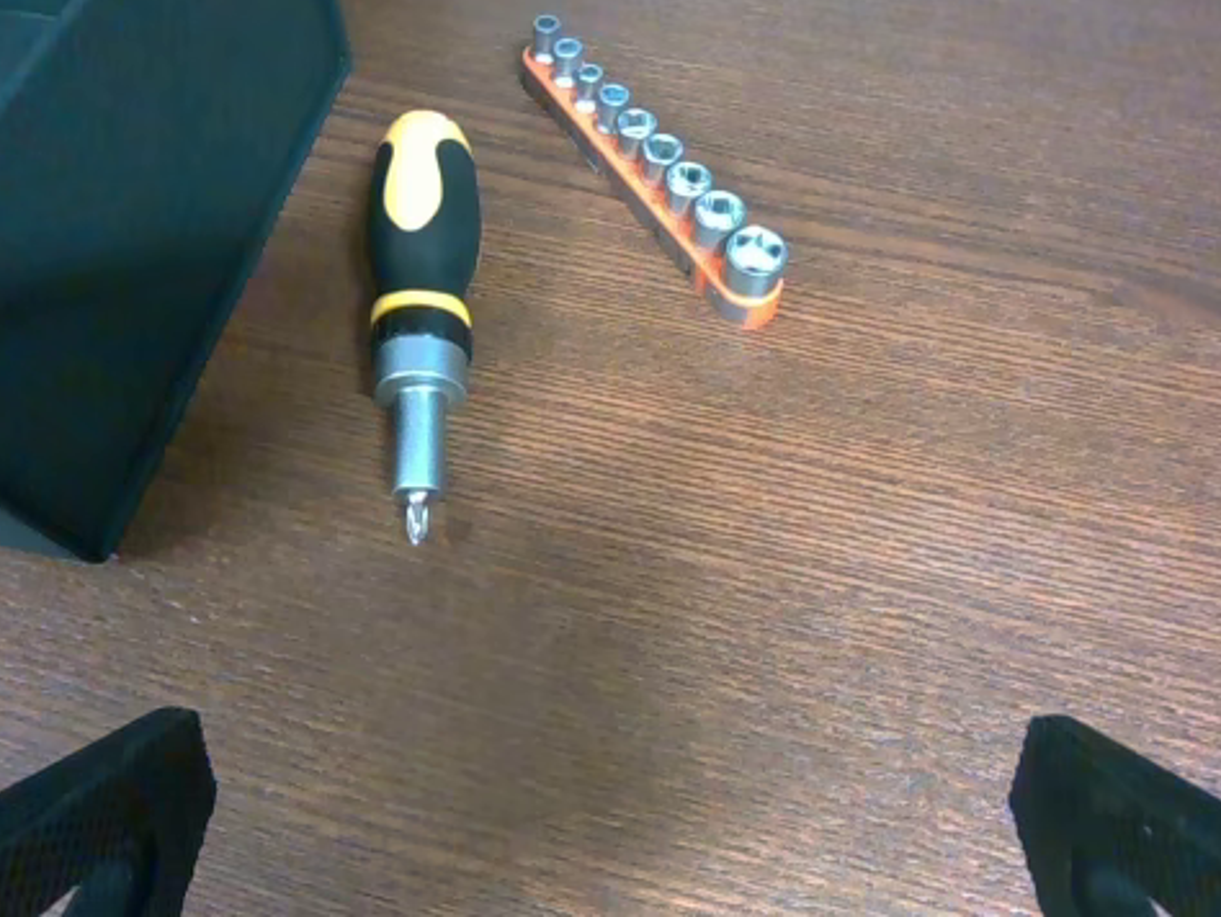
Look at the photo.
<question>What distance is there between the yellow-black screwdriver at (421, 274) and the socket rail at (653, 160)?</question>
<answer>roughly 7.8 centimeters</answer>
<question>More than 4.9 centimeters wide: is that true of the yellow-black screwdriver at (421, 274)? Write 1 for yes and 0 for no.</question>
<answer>0</answer>
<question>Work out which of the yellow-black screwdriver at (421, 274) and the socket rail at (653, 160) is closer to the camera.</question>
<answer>the yellow-black screwdriver</answer>
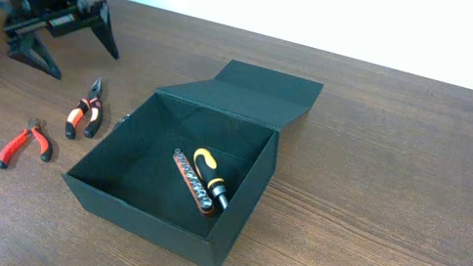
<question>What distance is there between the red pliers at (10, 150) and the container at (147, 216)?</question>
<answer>roughly 31.7 centimeters</answer>
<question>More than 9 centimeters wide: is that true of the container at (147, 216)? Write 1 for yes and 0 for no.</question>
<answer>1</answer>
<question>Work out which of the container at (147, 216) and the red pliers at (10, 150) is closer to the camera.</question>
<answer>the container</answer>
